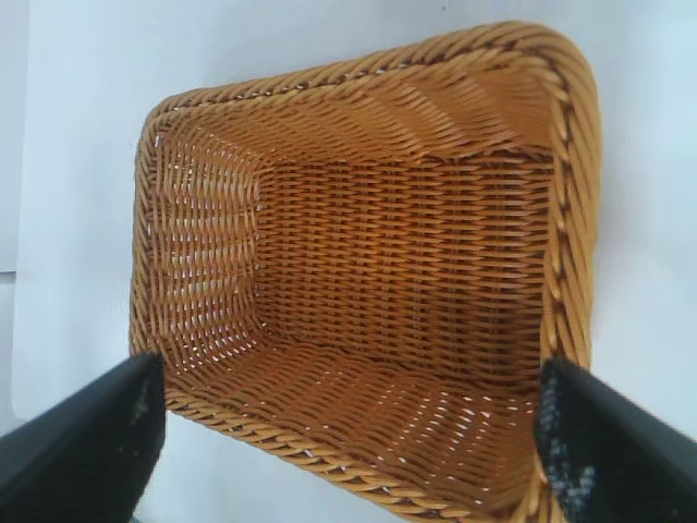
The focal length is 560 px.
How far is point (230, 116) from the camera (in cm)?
31.9
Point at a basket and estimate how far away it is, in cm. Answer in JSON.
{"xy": [364, 233], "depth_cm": 33.8}
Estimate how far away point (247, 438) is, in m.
0.290
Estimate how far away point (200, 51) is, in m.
0.442
